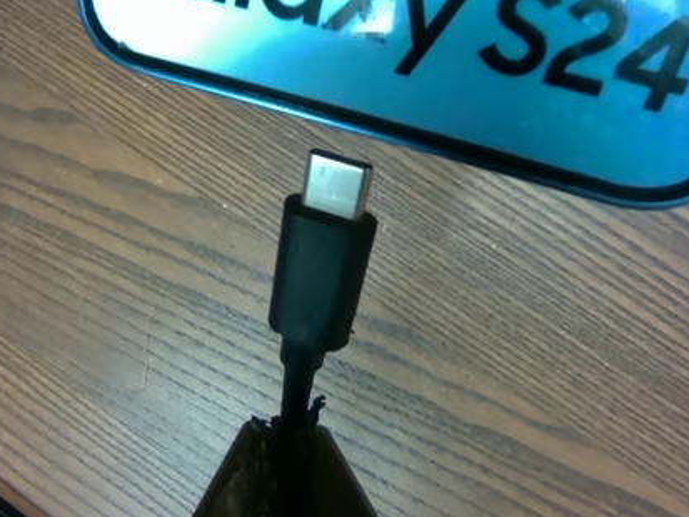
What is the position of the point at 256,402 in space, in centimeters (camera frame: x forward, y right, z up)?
(24.5, -4.1, -6.6)

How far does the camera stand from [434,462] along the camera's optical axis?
236 millimetres

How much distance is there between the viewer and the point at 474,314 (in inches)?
8.79

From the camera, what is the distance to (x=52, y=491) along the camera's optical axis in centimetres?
27.3

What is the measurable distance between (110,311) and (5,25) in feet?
0.463

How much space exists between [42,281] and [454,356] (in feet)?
0.646

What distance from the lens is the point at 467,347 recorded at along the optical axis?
0.740 ft

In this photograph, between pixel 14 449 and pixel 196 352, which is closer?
pixel 196 352

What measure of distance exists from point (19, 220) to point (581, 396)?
0.865ft

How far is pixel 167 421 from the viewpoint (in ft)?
0.835

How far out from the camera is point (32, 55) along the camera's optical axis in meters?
0.236

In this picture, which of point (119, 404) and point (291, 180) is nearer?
point (291, 180)

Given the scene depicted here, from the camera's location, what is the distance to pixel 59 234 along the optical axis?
0.248 metres

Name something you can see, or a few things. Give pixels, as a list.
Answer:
- cyan screen (471, 59)

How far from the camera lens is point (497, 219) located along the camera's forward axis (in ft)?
0.707

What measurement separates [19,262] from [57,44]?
0.348 feet

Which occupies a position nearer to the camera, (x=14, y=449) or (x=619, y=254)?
(x=619, y=254)

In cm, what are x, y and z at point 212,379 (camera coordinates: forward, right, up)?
(24.7, -6.1, -5.6)
